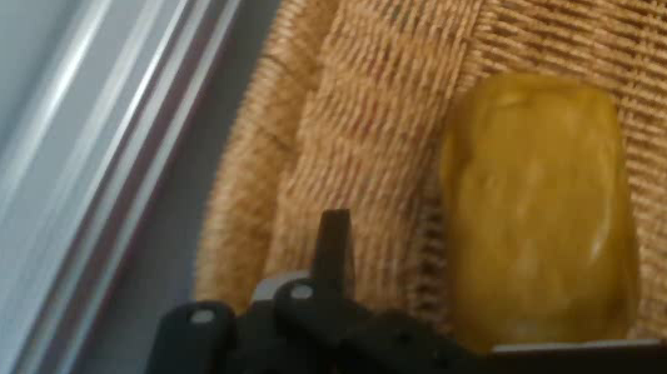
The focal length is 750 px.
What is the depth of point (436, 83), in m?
0.276
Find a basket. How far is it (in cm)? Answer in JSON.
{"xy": [389, 24], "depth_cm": 27.0}
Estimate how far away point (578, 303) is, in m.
0.208
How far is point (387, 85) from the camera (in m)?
0.269
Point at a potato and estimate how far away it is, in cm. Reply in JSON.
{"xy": [539, 204], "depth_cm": 21.6}
